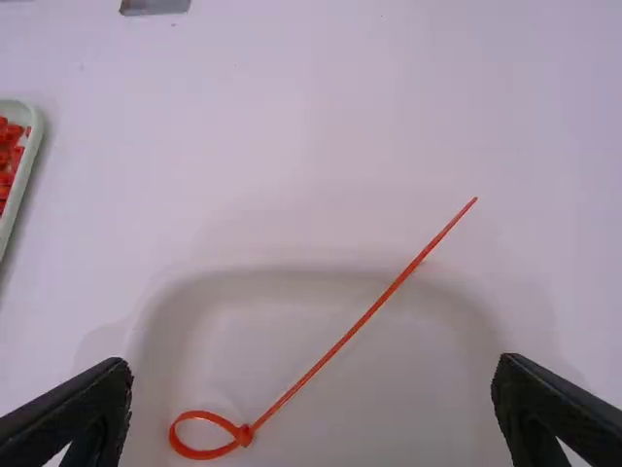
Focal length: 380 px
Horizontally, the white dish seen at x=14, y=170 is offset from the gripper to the left.
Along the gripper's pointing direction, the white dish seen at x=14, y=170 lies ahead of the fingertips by 19.4cm.
